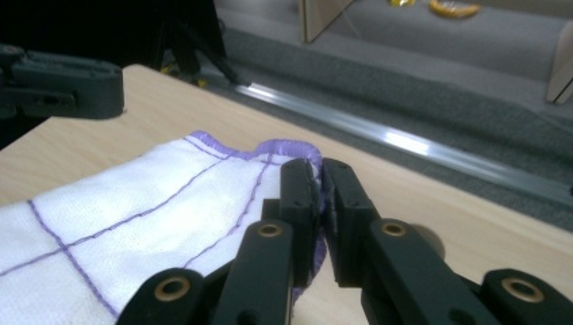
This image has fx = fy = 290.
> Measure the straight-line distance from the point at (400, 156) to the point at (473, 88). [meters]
0.534 m
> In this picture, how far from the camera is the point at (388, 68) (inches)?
57.2 in
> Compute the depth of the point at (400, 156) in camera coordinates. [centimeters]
113.9 cm
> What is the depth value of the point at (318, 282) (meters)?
0.272 m
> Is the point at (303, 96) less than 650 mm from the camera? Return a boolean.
false
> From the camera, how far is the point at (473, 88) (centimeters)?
131.3 cm
